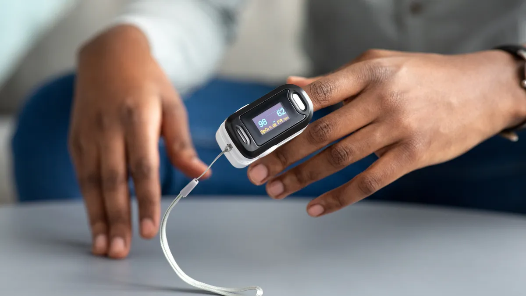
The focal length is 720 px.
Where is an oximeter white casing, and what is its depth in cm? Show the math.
Location: (265, 124)
Edge pixels: (225, 154), (308, 96)
Apparent span = √((308 - 225)² + (154 - 96)²) = 101 px
Real span ≈ 5.5 cm
Depth = focal length · real span / apparent span = 720 · 5.5 / 101 = 39.2 cm
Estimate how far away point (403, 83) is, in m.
0.412
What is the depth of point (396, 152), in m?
0.416
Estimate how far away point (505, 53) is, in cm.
48.2
